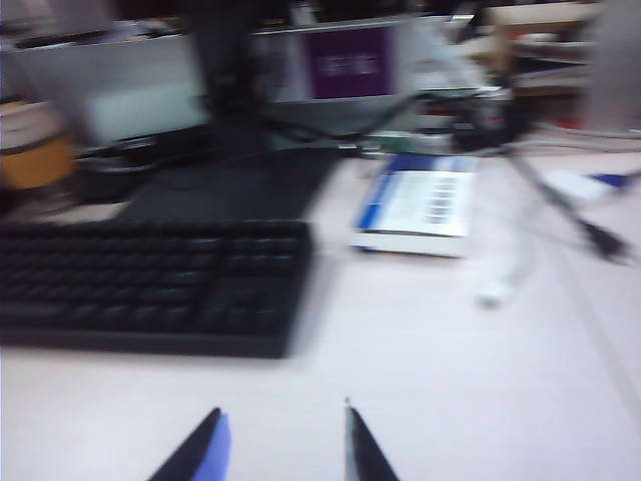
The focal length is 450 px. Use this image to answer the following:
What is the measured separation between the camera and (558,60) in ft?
1.91

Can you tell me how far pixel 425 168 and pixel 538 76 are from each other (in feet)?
0.79

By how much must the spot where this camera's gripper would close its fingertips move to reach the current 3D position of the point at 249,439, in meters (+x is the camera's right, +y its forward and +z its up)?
(-0.036, 0.164, -0.074)

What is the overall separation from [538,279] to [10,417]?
0.38m

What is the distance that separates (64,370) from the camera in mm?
322

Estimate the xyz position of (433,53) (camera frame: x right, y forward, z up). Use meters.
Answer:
(0.148, 0.650, 0.268)

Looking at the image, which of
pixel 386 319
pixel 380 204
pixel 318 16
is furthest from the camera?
pixel 318 16

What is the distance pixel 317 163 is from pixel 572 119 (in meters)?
0.34

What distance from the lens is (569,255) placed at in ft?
1.23

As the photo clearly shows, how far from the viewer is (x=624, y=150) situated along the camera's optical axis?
1.766 feet

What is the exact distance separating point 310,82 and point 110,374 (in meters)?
0.42

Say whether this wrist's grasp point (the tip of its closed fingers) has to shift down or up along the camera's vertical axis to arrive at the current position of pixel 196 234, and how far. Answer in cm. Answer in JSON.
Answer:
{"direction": "up", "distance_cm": 4.4}

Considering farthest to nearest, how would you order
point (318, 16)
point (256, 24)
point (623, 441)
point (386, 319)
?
point (318, 16) > point (256, 24) > point (386, 319) > point (623, 441)

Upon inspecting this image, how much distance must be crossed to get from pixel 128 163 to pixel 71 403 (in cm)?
40.8

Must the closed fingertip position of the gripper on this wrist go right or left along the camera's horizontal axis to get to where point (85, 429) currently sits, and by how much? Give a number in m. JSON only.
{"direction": "left", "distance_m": 0.138}

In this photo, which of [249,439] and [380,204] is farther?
[380,204]

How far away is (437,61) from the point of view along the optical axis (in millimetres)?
652

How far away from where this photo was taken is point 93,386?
0.31m

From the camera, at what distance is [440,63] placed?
65.2cm

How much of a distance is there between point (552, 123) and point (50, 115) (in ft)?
2.06

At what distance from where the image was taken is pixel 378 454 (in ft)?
0.27

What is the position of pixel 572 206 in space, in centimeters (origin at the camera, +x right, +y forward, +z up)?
(23.2, 43.6, 3.3)

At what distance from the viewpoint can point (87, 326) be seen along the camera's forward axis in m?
0.32

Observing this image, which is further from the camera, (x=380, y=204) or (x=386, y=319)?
(x=380, y=204)

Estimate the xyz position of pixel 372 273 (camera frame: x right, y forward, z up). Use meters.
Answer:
(0.036, 0.383, -0.026)

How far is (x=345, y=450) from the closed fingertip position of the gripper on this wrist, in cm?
16.9

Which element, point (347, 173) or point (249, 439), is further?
point (347, 173)
